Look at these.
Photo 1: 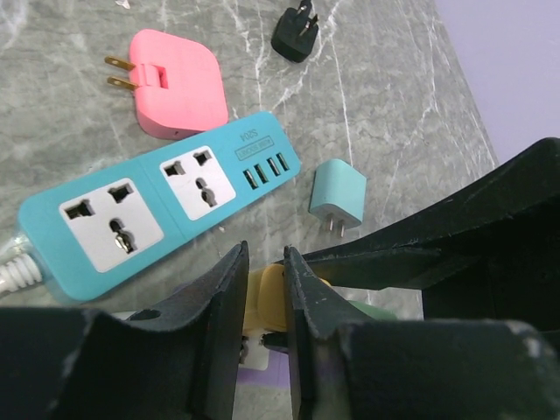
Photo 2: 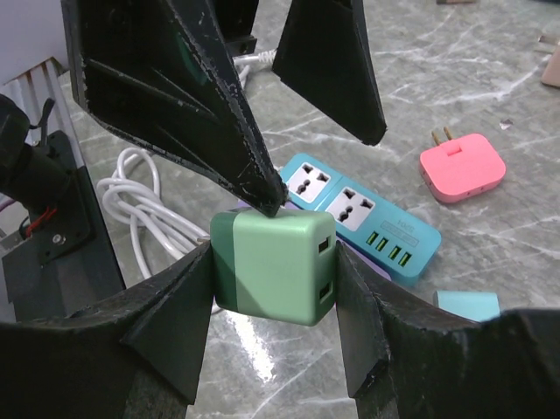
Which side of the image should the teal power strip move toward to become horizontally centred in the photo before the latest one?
right
